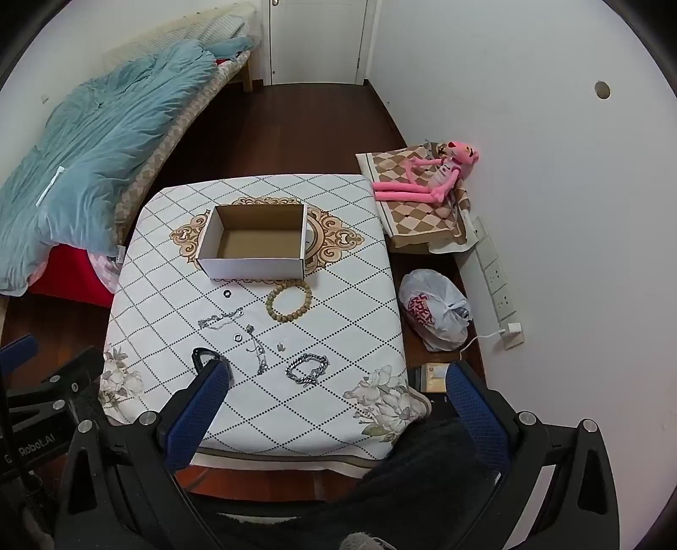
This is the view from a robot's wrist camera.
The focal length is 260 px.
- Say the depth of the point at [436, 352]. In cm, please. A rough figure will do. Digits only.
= 83
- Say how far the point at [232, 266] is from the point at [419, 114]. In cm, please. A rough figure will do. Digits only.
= 122
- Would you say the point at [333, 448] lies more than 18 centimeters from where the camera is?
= Yes
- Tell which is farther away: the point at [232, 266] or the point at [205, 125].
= point at [205, 125]
